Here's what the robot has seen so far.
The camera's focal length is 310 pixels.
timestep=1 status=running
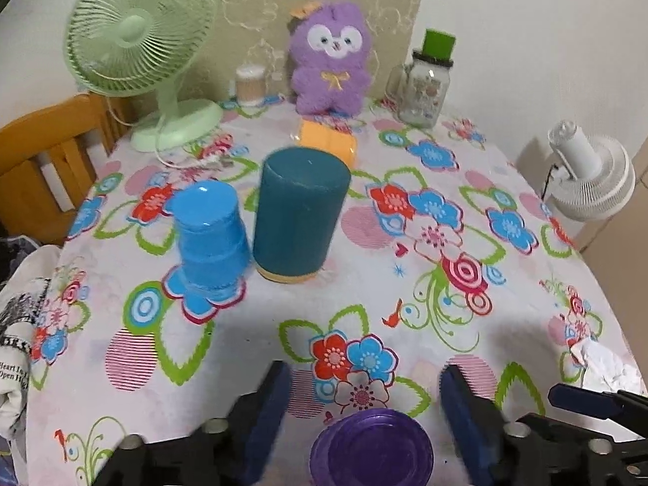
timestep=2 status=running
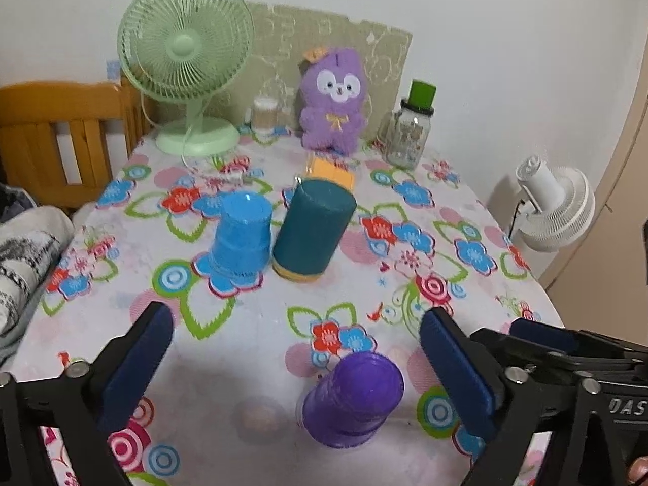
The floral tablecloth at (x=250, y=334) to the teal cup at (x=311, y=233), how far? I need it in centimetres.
The floral tablecloth at (x=250, y=334) and the teal cup at (x=311, y=233) are 11.7 cm apart.
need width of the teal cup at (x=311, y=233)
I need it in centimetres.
The span of the teal cup at (x=311, y=233) from edge to edge is 6.0 cm.
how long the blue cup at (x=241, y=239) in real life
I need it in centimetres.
At full length, the blue cup at (x=241, y=239) measures close to 9.7 cm.
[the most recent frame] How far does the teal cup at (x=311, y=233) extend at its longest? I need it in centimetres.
The longest measurement of the teal cup at (x=311, y=233) is around 11.8 cm.
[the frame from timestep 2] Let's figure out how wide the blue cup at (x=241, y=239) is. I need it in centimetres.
To grasp the blue cup at (x=241, y=239), the gripper must open about 5.8 cm.
